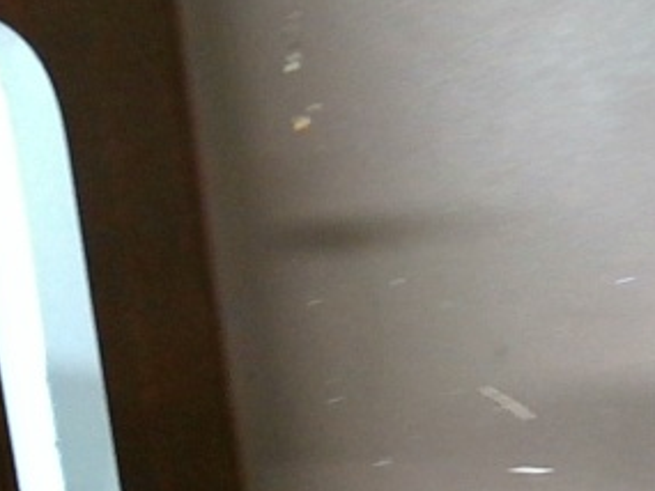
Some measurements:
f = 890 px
[INFO] the white bar handle at (x=33, y=404) observed depth (meters): 0.129
[INFO] the surface at (x=74, y=102) distance to camera (meters): 0.218
[INFO] viewer distance to the surface at (x=564, y=464) (meters): 0.249
[INFO] the surface at (x=329, y=349) camera depth (meters): 0.274
[INFO] the surface at (x=83, y=81) camera depth (meters): 0.223
[INFO] the surface at (x=394, y=317) camera depth (meters): 0.266
